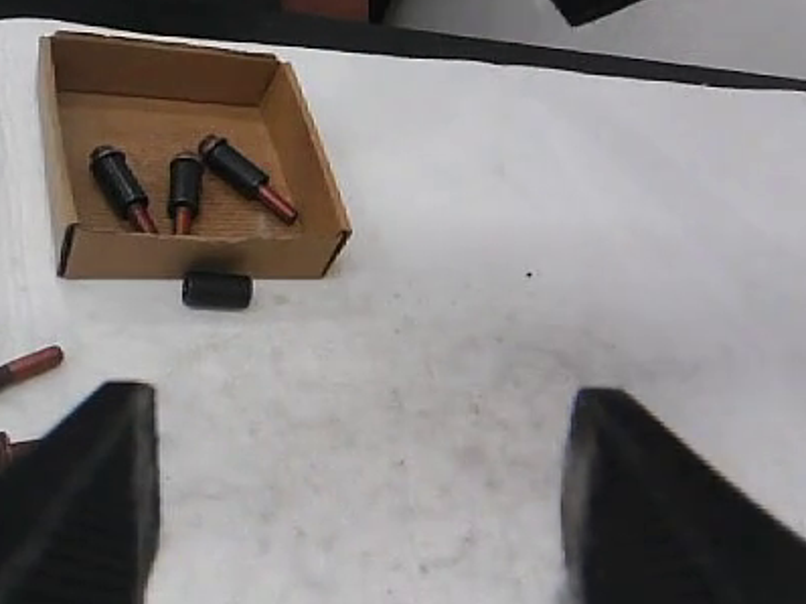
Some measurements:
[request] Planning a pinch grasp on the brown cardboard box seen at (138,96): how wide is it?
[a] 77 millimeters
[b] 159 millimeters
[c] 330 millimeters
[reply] b
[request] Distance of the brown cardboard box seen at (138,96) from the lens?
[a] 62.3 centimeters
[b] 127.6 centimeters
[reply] a
